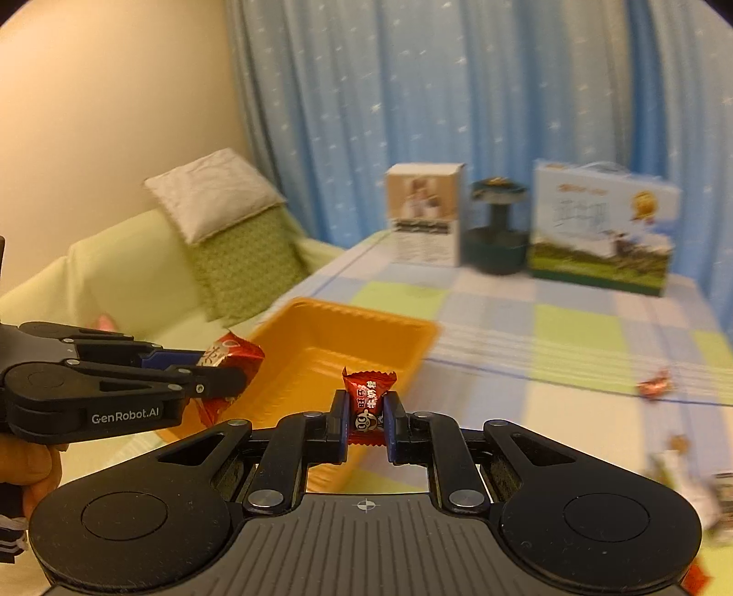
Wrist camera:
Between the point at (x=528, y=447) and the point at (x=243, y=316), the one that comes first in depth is the point at (x=528, y=447).
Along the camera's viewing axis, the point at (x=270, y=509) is 5.3 cm out.
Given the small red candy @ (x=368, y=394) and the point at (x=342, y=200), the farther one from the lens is the point at (x=342, y=200).
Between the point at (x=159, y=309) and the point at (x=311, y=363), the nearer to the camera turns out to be the point at (x=311, y=363).
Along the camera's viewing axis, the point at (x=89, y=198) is 97.8 cm out.
